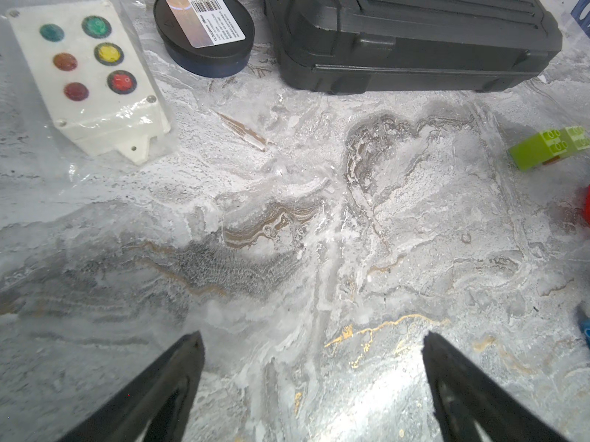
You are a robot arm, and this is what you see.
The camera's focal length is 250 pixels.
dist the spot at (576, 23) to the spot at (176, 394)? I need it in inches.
34.6 in.

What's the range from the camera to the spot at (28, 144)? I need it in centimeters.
17.8 cm.

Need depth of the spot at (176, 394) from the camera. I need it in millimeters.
88 mm.

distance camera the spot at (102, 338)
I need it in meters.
0.159 m.

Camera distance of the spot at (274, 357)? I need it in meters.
0.176 m.

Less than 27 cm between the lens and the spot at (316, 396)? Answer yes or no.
Yes.

